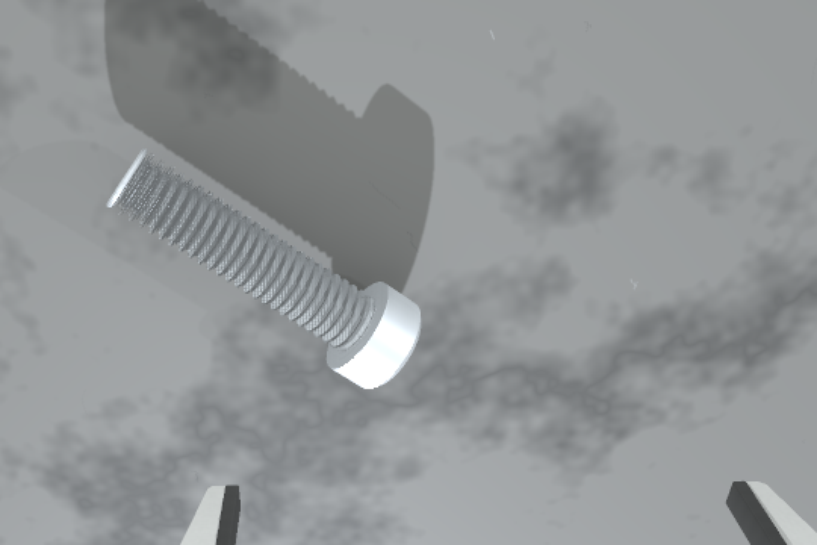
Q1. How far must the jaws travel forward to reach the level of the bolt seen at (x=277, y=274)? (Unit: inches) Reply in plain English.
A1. Only counting the approach direction, the bolt seen at (x=277, y=274) is forward of the fingertip plane by 3.4 inches.

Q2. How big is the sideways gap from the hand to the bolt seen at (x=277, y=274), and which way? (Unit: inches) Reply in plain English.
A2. Measured sideways from the fingers, the position of the bolt seen at (x=277, y=274) is 1.7 inches left.

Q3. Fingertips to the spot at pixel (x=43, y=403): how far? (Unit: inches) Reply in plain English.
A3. Measured at the fingertips, my distance to the spot at pixel (x=43, y=403) is 7.0 inches.

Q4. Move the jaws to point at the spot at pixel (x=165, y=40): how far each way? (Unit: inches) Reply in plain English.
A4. In the plane at right angles to the fingers, the tool must move to align with the spot at pixel (x=165, y=40) by 2.9 inches left and 2.2 inches up.

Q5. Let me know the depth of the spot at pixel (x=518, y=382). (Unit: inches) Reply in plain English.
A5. The depth of the spot at pixel (x=518, y=382) is 10.1 inches.

